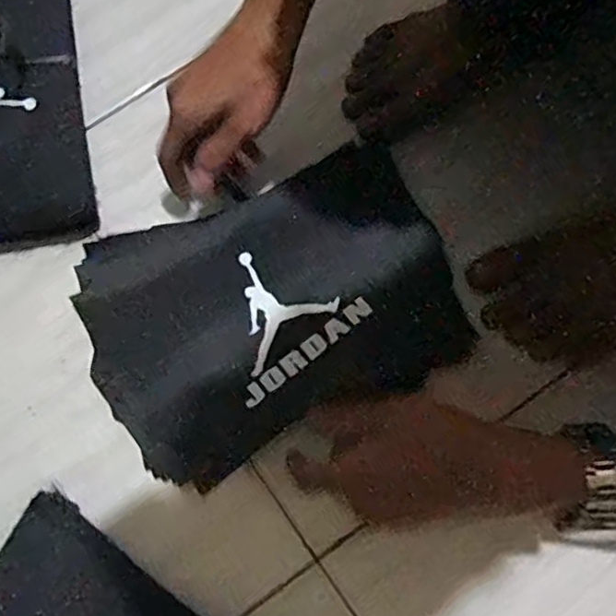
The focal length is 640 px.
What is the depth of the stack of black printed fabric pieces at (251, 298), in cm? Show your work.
Endpoints: (99, 391), (434, 226)
Actual span ≈ 28.7 cm
Span in the image = √((434 - 99)² + (391 - 226)²) = 373 px
Distance = focal length × actual span / span in the image = 640 × 28.7 / 373 = 49.2 cm
